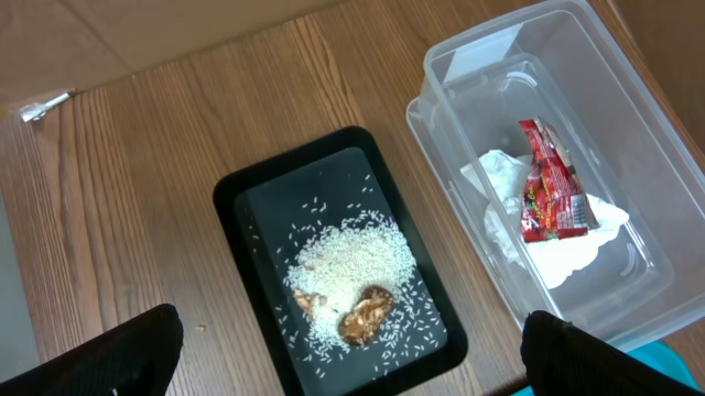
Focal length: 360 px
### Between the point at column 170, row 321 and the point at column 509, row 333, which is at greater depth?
The point at column 509, row 333.

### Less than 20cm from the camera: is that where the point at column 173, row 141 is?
No.

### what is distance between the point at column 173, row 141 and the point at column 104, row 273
16.9cm.

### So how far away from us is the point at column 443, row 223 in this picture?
41.7cm.

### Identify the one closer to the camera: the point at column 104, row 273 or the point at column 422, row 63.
The point at column 104, row 273.

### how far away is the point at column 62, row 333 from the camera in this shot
38.4cm.

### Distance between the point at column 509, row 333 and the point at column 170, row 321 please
39.2cm.

